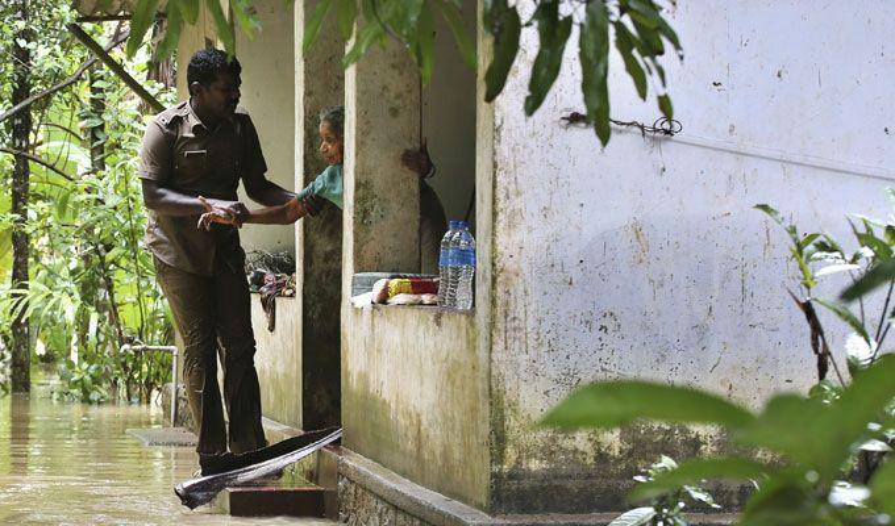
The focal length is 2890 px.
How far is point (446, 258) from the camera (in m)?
11.465
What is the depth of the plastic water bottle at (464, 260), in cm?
1113.5
